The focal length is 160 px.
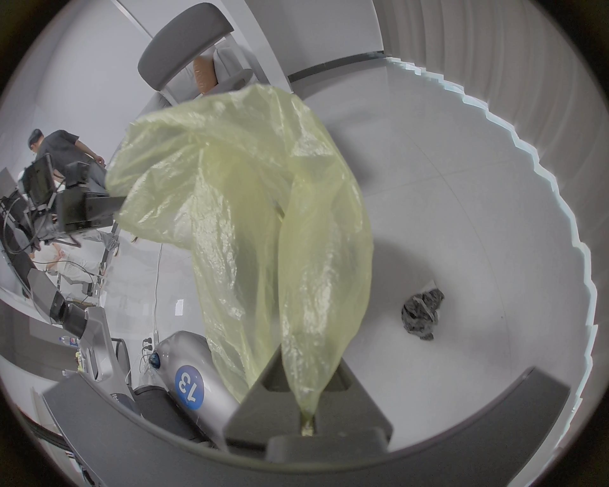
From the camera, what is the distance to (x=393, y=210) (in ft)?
1.57

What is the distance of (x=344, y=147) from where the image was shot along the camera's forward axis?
2.147 ft

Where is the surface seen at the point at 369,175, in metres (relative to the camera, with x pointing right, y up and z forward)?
(0.241, 0.253, 0.556)

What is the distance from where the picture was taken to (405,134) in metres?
0.57

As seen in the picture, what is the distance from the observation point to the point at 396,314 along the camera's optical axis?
0.37 metres

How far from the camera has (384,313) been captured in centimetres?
38.8

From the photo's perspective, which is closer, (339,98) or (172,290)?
(172,290)

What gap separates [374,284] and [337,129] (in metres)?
0.75

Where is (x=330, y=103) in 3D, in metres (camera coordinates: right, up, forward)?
(0.173, 0.913, 0.861)

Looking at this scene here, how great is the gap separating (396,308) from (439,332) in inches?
5.35

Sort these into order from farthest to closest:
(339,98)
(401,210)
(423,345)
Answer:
1. (339,98)
2. (401,210)
3. (423,345)

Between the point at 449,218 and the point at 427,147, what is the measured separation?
33.8cm

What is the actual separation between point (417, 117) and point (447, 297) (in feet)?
2.71

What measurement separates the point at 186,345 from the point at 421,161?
3.057ft

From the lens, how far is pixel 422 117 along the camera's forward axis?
0.58m

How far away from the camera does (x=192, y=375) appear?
24.5 centimetres

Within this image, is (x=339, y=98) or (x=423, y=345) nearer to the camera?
(x=423, y=345)

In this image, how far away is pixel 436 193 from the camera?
0.44 meters

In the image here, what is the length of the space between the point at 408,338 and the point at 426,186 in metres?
0.47

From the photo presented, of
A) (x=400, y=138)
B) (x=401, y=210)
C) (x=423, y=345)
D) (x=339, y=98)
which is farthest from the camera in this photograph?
(x=339, y=98)

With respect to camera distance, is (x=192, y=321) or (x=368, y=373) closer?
(x=368, y=373)

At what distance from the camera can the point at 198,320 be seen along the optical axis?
0.59 metres

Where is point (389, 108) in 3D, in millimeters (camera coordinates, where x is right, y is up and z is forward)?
(463, 731, 669)
